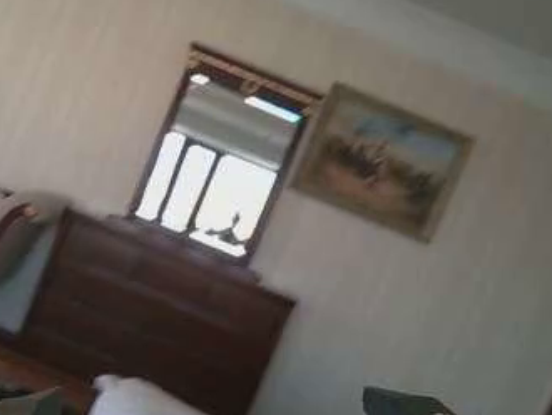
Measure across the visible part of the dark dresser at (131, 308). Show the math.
True size ≈ 111.4 cm
Edges: (43, 274), (266, 362)
Size in the image = √((266 - 43)² + (362 - 274)²) = 240 px
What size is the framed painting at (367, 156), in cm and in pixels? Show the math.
True size ≈ 80.0 cm
Edges: (311, 133), (452, 191)
Size in the image = √((452 - 311)² + (191 - 133)²) = 152 px
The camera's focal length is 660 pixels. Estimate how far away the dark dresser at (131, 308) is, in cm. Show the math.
Distance = focal length · true size / size in the image = 660 · 111.4 / 240 = 306.4 cm
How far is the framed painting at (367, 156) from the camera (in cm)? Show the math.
Distance = focal length · true size / size in the image = 660 · 80.0 / 152 = 347.4 cm
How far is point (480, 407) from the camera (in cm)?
350.7
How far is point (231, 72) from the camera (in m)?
3.387
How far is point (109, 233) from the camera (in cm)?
305.6
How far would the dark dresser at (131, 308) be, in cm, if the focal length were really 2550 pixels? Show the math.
Distance = focal length · true size / size in the image = 2550 · 111.4 / 240 = 1183.6 cm
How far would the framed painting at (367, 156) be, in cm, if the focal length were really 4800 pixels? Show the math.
Distance = focal length · true size / size in the image = 4800 · 80.0 / 152 = 2526.3 cm
